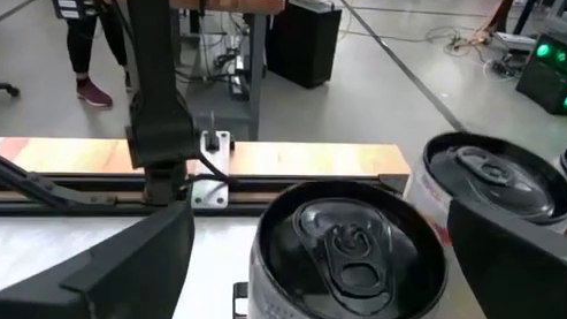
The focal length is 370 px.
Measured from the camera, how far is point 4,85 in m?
2.26

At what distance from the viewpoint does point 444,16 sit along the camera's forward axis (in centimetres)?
445.7

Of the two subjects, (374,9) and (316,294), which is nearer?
(316,294)

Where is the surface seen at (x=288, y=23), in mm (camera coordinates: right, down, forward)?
(33, -962, 2631)

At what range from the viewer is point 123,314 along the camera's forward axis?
6.9 cm

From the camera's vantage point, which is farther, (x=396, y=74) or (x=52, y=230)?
(x=396, y=74)

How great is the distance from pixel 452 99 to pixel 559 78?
77.3 cm

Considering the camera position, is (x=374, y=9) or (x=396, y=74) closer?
(x=396, y=74)

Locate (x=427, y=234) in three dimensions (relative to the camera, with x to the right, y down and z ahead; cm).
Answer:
(4.6, 2.4, 11.8)

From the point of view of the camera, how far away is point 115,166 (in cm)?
58.7

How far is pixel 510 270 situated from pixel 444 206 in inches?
2.08

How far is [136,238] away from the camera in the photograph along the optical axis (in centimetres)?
7.8

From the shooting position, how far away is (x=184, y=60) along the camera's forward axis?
2.60 metres

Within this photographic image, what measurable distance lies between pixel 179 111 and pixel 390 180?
13.70 inches

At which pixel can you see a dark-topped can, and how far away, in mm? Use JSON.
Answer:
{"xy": [347, 253], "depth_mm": 115}

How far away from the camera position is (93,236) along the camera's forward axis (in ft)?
1.58

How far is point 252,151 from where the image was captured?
0.66m

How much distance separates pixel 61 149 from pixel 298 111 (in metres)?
1.92
